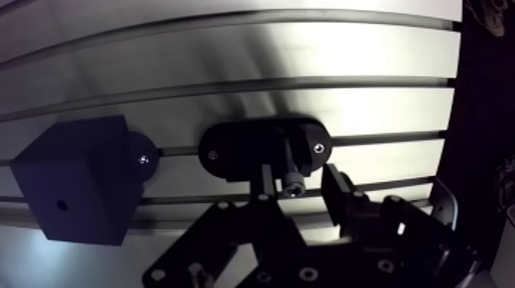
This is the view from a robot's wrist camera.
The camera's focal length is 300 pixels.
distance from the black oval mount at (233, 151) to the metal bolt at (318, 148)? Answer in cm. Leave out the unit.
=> 6.6
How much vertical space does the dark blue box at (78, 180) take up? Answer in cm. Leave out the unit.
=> 6.8
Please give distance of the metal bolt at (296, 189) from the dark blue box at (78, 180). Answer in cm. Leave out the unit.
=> 14.1
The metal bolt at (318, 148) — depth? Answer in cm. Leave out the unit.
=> 22.4
